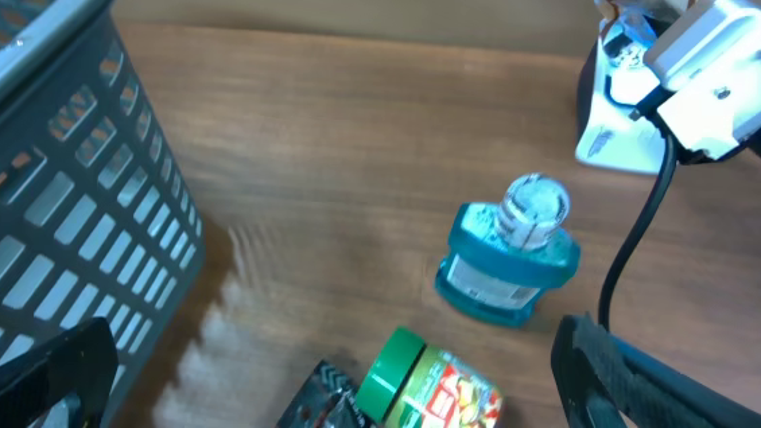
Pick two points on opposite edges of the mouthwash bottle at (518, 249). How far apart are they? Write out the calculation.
True span ≈ 7.2 cm
Edge pixels: (454, 225), (575, 271)
Apparent span = √((575 - 454)² + (271 - 225)²) = 129 px
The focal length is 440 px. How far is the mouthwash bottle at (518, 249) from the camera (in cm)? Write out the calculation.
Depth = focal length × true span / apparent span = 440 × 7.2 / 129 = 24.6 cm
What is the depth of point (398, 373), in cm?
28.8
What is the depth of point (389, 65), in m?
0.536
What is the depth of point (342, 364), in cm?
35.7
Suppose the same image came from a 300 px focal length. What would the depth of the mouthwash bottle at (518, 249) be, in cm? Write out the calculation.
Depth = focal length × true span / apparent span = 300 × 7.2 / 129 = 16.7 cm
